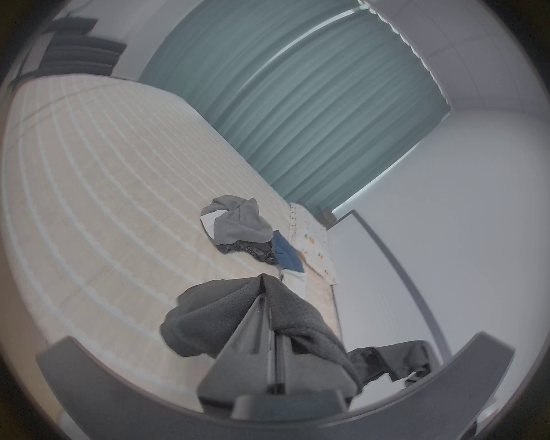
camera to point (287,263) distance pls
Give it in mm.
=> 574
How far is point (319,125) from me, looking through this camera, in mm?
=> 1328
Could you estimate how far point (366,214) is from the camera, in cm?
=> 119
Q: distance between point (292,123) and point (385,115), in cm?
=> 104
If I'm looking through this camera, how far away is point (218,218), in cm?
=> 44
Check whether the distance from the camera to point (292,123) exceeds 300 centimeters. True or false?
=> False.
